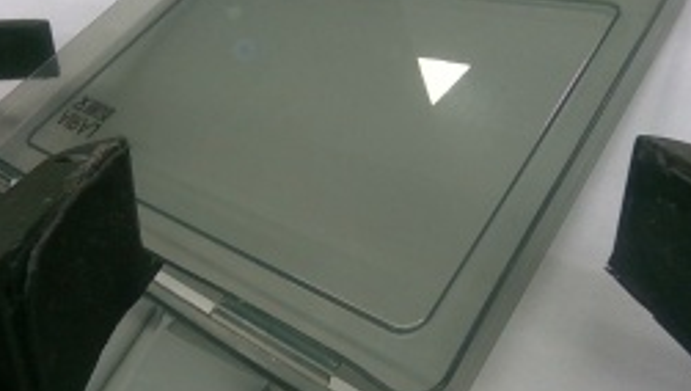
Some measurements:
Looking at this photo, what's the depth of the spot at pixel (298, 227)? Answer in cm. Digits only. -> 17
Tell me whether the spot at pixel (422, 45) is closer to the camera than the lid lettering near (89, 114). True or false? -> true
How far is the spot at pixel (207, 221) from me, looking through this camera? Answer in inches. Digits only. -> 7
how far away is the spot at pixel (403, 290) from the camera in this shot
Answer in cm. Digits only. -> 15
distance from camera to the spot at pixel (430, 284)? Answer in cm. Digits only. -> 14
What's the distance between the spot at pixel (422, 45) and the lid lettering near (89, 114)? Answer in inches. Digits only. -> 6
